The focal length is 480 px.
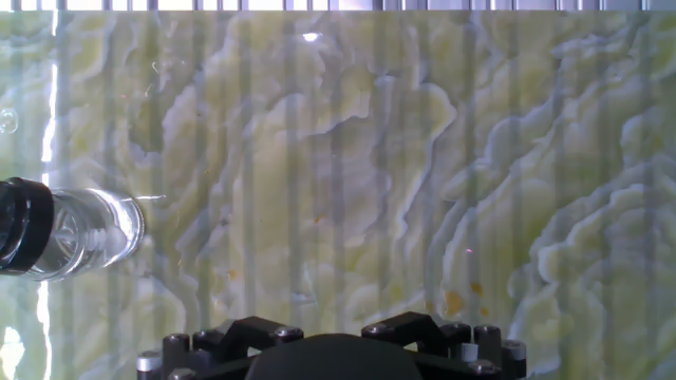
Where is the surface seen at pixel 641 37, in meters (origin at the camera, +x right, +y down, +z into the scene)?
(0.274, -0.135, 0.436)

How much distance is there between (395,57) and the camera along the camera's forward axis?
1.404ft

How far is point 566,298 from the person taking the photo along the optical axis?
0.432 meters

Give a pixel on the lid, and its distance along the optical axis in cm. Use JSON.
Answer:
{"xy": [21, 226], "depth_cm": 30.0}

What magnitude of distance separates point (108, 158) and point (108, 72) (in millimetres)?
76

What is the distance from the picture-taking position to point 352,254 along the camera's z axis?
42.7 centimetres

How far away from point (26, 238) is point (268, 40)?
0.799ft

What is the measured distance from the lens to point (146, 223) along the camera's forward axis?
0.422 meters

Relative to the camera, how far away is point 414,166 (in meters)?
0.428

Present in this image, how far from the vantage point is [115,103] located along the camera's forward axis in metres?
0.421

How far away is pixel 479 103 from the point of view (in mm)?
430

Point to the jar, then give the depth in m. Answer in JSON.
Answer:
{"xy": [94, 232], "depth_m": 0.347}

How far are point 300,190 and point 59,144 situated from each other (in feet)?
0.702

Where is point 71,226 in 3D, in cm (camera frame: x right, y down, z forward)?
(-18.4, 2.8, 32.7)

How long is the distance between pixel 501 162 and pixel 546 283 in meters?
0.117

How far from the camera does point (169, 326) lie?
0.423 m
